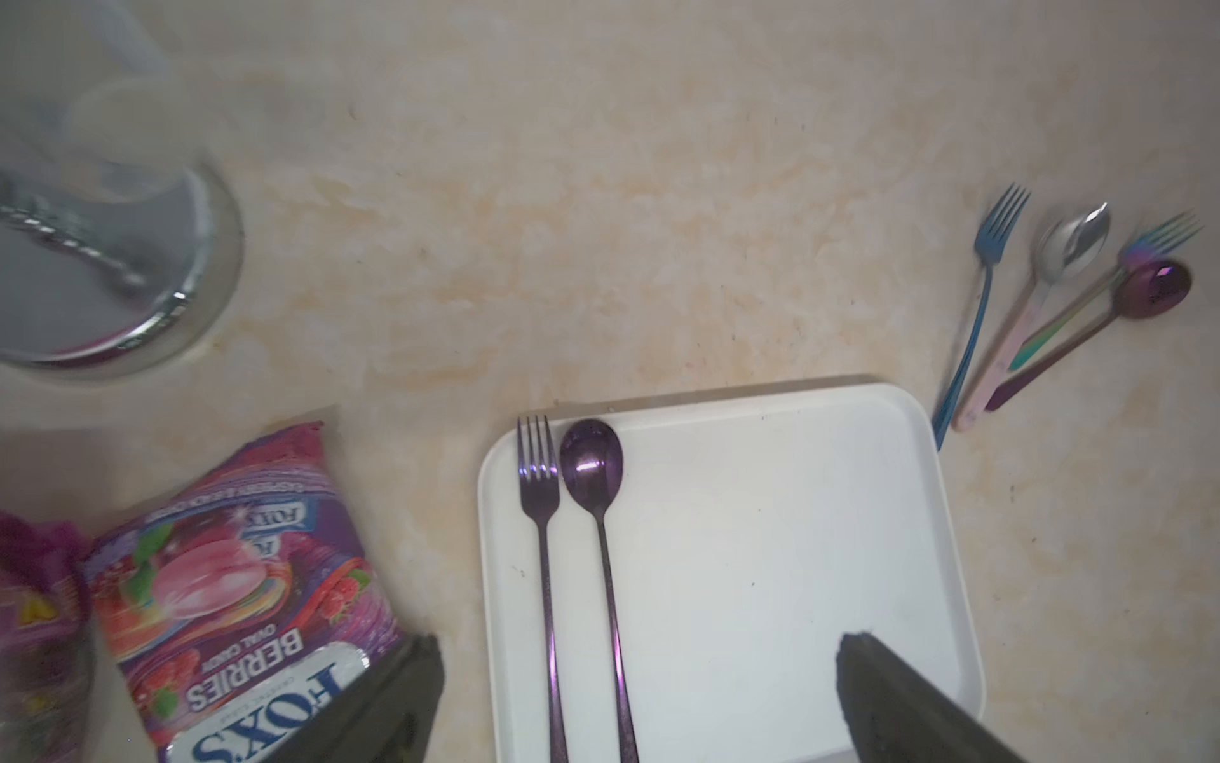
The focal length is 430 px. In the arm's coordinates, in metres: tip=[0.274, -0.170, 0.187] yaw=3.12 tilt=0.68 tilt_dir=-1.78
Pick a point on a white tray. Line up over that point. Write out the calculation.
White tray: at (777, 517)
Going straight down, the gripper lands at: (580, 547)
Error right in the image ~ 0.128 m
Error up in the image ~ 0.016 m
Image right, in the arm's axes = (cos(yaw), sin(yaw)) = (cos(3.12), sin(3.12)) = (-1.000, 0.022)
Image up, in the arm's axes = (-sin(yaw), cos(yaw)) = (-0.022, -1.000)
Move = error right * image right + error up * image up = 0.128 * (-1.000, 0.022) + 0.016 * (-0.022, -1.000) = (-0.128, -0.013) m
New position = tip + move = (0.274, -0.170) + (-0.128, -0.013) = (0.146, -0.183) m
Length of the move = sqrt((-0.128)**2 + (-0.013)**2) = 0.129 m
Already lined up (within 0.02 m)? 0.129 >= 0.02, so no
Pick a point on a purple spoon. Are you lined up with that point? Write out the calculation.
Purple spoon: at (591, 451)
Going straight down, the gripper lands at: (580, 547)
Error right in the image ~ 0.004 m
Error up in the image ~ 0.052 m
Image right, in the arm's axes = (cos(yaw), sin(yaw)) = (cos(3.12), sin(3.12)) = (-1.000, 0.022)
Image up, in the arm's axes = (-sin(yaw), cos(yaw)) = (-0.022, -1.000)
Move = error right * image right + error up * image up = 0.004 * (-1.000, 0.022) + 0.052 * (-0.022, -1.000) = (-0.005, -0.052) m
New position = tip + move = (0.274, -0.170) + (-0.005, -0.052) = (0.269, -0.222) m
Length of the move = sqrt((-0.005)**2 + (-0.052)**2) = 0.052 m
Lined up (within 0.02 m)? 0.052 >= 0.02, so no
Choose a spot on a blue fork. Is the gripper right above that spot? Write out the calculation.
Blue fork: at (1001, 218)
Going straight down, the gripper lands at: (580, 547)
Error right in the image ~ 0.333 m
Error up in the image ~ 0.234 m
Image right, in the arm's axes = (cos(yaw), sin(yaw)) = (cos(3.12), sin(3.12)) = (-1.000, 0.022)
Image up, in the arm's axes = (-sin(yaw), cos(yaw)) = (-0.022, -1.000)
Move = error right * image right + error up * image up = 0.333 * (-1.000, 0.022) + 0.234 * (-0.022, -1.000) = (-0.338, -0.227) m
New position = tip + move = (0.274, -0.170) + (-0.338, -0.227) = (-0.064, -0.397) m
Length of the move = sqrt((-0.338)**2 + (-0.227)**2) = 0.407 m
Lined up (within 0.02 m)? 0.407 >= 0.02, so no
